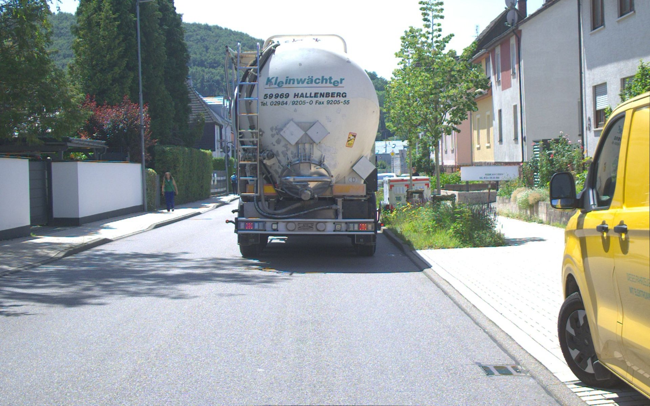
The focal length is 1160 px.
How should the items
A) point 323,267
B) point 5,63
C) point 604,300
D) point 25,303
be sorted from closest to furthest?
point 604,300, point 25,303, point 323,267, point 5,63

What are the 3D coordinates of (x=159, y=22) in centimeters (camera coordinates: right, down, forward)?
(-810, -872, 5764)

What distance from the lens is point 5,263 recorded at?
1953cm

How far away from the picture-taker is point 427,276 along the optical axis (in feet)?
56.4

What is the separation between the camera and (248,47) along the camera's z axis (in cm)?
1923

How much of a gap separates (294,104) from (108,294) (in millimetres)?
5216

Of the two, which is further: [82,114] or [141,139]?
[141,139]

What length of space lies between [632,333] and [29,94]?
27.5 metres

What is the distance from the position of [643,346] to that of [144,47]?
51225 mm

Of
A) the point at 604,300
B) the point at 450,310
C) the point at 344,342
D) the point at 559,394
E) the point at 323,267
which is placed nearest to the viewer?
the point at 604,300

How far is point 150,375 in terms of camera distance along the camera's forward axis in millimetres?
8854

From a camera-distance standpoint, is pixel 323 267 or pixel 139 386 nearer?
pixel 139 386

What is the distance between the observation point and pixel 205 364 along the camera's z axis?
9.21m

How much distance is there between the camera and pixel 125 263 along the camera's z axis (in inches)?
801

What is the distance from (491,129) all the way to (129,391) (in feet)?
180

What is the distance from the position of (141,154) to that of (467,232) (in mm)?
24803

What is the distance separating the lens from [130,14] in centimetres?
5571

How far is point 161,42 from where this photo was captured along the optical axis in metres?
57.5

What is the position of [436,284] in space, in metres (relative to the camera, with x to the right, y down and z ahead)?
(1.56, 1.17, 15.98)

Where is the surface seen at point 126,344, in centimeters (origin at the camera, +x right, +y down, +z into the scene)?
(-177, 131, 1049)

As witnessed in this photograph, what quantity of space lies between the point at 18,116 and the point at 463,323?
21998mm

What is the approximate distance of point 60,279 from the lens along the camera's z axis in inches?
672

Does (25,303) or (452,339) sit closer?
(452,339)
